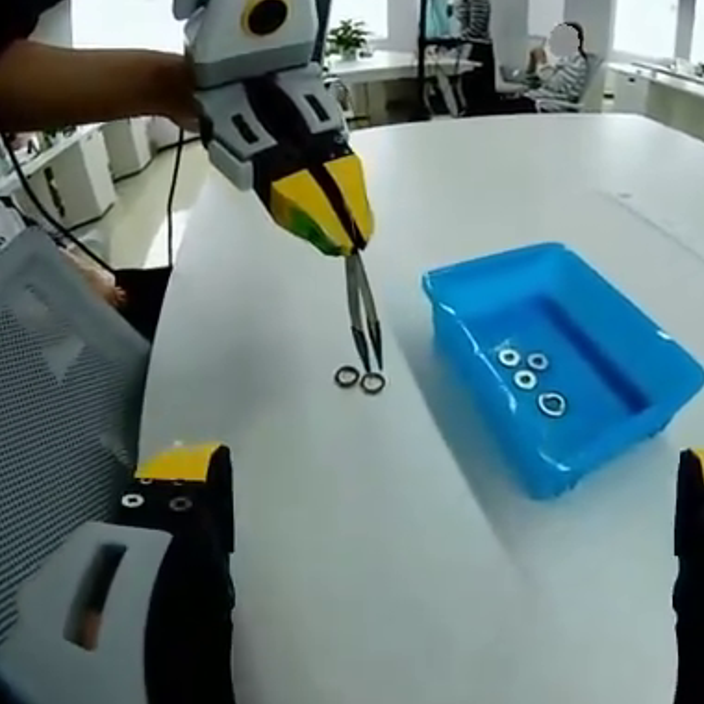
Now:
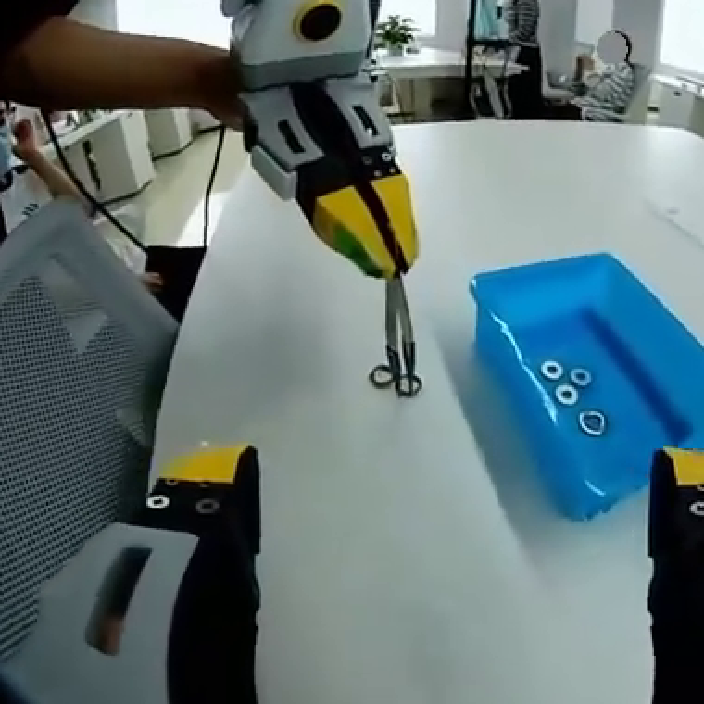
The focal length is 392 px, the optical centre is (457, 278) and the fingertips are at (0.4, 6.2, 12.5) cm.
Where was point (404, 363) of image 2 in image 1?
[370, 344]
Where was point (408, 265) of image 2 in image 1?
[364, 242]
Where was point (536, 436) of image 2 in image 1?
[497, 422]
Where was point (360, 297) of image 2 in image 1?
[321, 303]
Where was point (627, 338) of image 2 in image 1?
[581, 321]
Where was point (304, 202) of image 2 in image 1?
[261, 190]
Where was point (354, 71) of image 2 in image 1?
[304, 62]
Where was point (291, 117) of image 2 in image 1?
[245, 111]
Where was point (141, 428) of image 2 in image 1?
[126, 454]
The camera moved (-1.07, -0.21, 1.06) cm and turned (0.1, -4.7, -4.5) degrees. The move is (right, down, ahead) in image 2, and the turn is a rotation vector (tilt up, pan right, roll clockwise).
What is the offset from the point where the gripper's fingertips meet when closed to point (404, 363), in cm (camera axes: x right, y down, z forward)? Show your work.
Same point in image 1: (370, 344)
Lens distortion: too large to triangulate
Depth by eye ≈ 23.7 cm
Right of the camera = (x − centre x) × depth ÷ focal length = (404 − 457) × 23.7 ÷ 392 = -3.2 cm
Down from the camera = (y − centre y) × depth ÷ focal length = (363 − 278) × 23.7 ÷ 392 = 5.1 cm
From the fingertips = (right, down, depth) − fingertips = (-3.2, 5.1, 23.7) − (0.4, 6.2, 12.5) = (-3.6, -1.1, 11.2) cm
Between the fingers? no
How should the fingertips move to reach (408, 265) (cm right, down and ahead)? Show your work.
Same point in image 1: (364, 242)
Lens distortion: too large to triangulate
Depth by eye ≈ 18.4 cm
Right of the camera = (x − centre x) × depth ÷ focal length = (408 − 457) × 18.4 ÷ 392 = -2.3 cm
Down from the camera = (y − centre y) × depth ÷ focal length = (265 − 278) × 18.4 ÷ 392 = -0.6 cm
From the fingertips = (right, down, depth) − fingertips = (-2.3, -0.6, 18.4) − (0.4, 6.2, 12.5) = (-2.7, -6.8, 5.9) cm
Between the fingers? no
